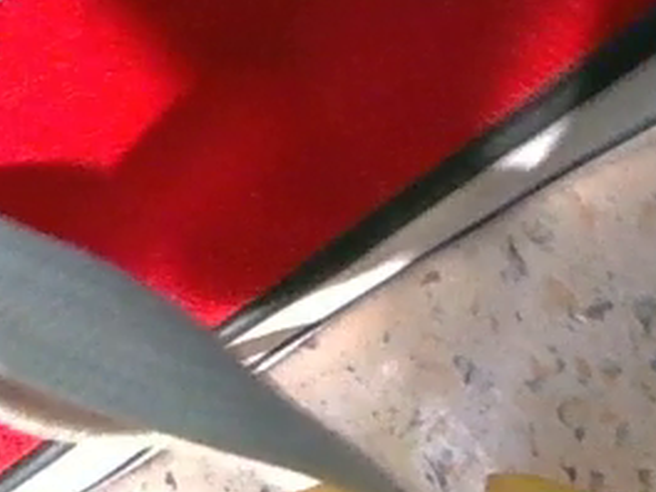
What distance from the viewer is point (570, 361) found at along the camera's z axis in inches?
3.92

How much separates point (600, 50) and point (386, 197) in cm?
2.1

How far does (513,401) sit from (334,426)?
24mm

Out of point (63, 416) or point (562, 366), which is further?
point (562, 366)

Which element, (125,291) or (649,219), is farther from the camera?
(649,219)

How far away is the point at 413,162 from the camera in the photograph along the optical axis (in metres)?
0.076

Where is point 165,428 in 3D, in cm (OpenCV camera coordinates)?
(-1.1, 1.2, 6.7)

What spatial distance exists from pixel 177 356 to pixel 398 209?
2.2cm

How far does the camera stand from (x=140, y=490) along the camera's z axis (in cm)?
13.9

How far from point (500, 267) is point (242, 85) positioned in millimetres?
40

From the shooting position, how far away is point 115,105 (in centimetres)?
7.7

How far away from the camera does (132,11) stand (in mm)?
71

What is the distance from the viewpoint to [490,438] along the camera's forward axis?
10.5 cm

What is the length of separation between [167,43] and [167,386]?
2.5 centimetres

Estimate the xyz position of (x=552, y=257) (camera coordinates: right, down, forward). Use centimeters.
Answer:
(2.4, 0.1, 10.0)

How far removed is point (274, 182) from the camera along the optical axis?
0.080 metres

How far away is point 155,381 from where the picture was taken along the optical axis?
0.067m

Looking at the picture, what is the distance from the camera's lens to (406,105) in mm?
72

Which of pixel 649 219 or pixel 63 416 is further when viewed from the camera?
pixel 649 219

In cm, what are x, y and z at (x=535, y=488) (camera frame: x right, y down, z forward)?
(1.8, 2.1, 8.6)
